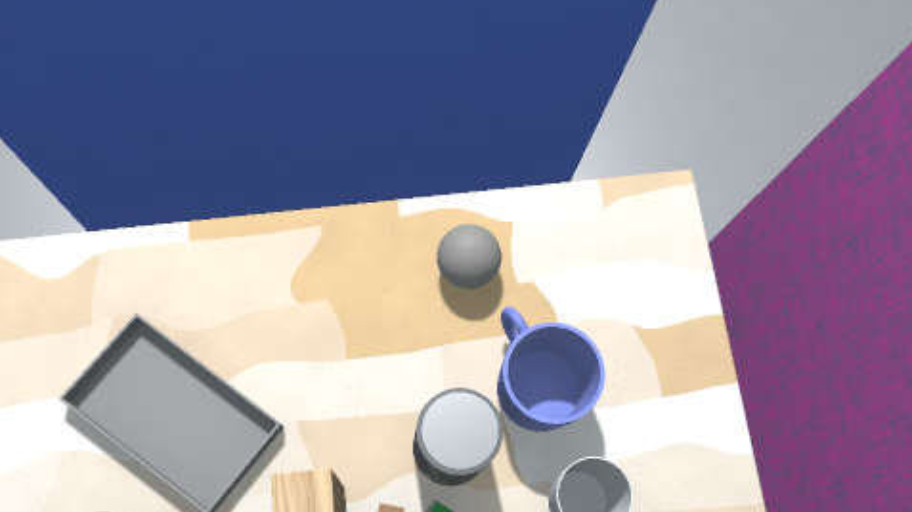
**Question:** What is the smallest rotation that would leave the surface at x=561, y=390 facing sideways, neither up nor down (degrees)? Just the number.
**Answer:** 90

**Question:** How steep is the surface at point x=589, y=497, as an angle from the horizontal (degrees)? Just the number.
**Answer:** 0

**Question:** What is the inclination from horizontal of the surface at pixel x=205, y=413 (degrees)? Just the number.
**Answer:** 0

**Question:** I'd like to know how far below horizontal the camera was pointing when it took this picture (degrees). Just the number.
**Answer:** 71

